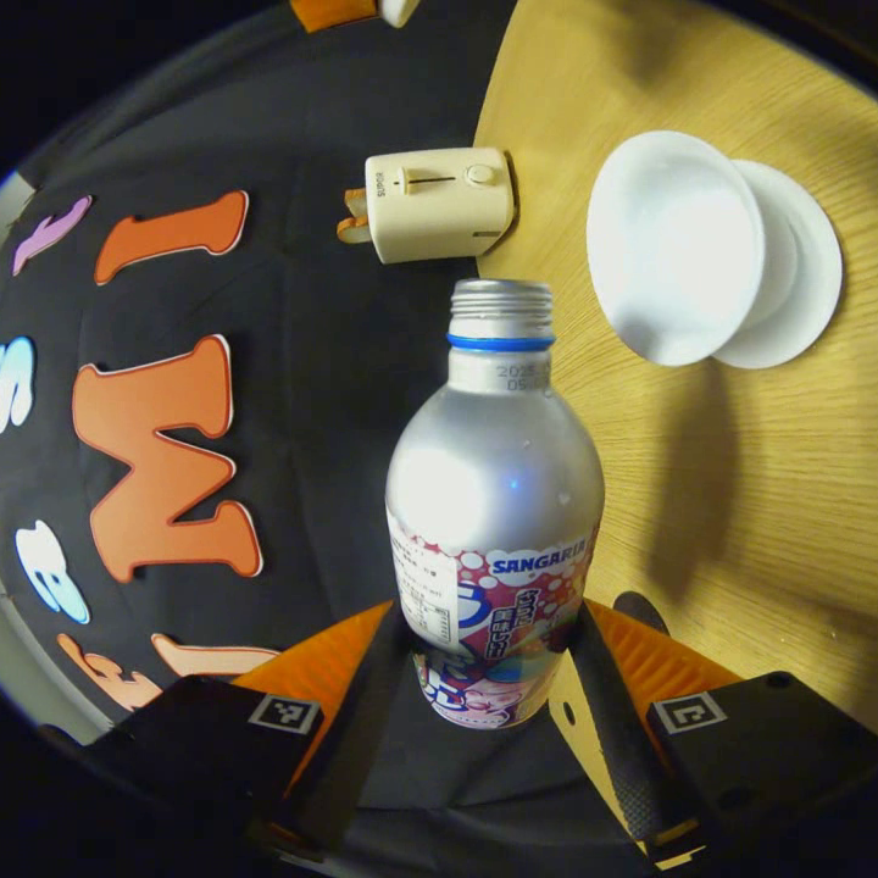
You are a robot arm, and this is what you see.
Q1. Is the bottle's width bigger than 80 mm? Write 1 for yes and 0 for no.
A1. 0

